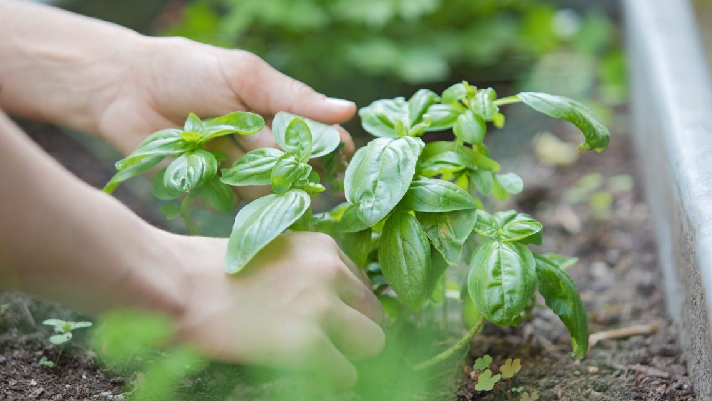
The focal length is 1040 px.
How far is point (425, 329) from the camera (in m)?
0.563
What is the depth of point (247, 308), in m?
0.468
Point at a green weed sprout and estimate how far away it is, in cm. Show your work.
Location: (64, 330)
Edges: (49, 338), (91, 324)
Size in the image = √((91 − 49)² + (338 − 324)²) = 44 px
Physical size ≈ 2.2 cm
Distance = focal length × physical size ÷ size in the image = 1040 × 2.2 ÷ 44 = 52.0 cm
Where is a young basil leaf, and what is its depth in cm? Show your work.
Location: (564, 301)
Edges: (539, 254), (585, 355)
Size in the image = √((585 − 539)² + (355 − 254)²) = 111 px
Physical size ≈ 5.3 cm
Distance = focal length × physical size ÷ size in the image = 1040 × 5.3 ÷ 111 = 49.7 cm
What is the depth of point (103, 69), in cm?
62.4
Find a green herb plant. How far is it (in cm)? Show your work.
Location: (390, 198)
Edges: (137, 148), (568, 259)
Size in the image = √((568 − 137)² + (259 − 148)²) = 445 px
Physical size ≈ 21.1 cm
Distance = focal length × physical size ÷ size in the image = 1040 × 21.1 ÷ 445 = 49.3 cm
